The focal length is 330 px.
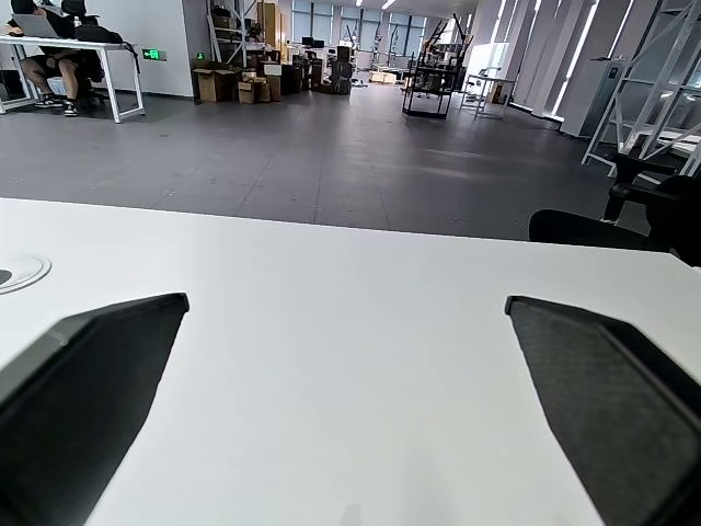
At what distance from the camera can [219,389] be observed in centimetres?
19.9

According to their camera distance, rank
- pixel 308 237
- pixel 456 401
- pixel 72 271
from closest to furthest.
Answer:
1. pixel 456 401
2. pixel 72 271
3. pixel 308 237

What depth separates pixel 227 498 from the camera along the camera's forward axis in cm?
15.2

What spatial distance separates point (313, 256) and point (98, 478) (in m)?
0.284

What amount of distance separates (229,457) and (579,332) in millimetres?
165

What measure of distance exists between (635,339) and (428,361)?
0.595 feet

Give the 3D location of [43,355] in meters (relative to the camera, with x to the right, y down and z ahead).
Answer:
(-0.051, 0.012, 0.055)

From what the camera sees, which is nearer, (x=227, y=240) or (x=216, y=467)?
(x=216, y=467)

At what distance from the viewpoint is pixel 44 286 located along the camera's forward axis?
0.260m

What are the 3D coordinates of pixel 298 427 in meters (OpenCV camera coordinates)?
(-0.029, 0.081, 0.184)

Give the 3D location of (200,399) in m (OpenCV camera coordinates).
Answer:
(-0.086, 0.068, 0.192)

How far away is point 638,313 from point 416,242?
0.741ft

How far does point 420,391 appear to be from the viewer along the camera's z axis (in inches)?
8.41

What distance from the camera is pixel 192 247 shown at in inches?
12.97

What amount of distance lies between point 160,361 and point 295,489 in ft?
0.349

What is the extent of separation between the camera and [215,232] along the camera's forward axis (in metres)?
0.358

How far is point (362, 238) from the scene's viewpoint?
0.386 metres

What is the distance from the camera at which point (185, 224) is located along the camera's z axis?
14.44 inches

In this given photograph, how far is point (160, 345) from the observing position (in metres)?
0.089

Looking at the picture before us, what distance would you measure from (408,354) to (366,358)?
0.031 meters

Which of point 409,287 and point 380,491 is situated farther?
point 409,287

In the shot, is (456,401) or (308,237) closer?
(456,401)

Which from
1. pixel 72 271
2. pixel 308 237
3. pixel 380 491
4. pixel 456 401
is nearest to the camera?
pixel 380 491
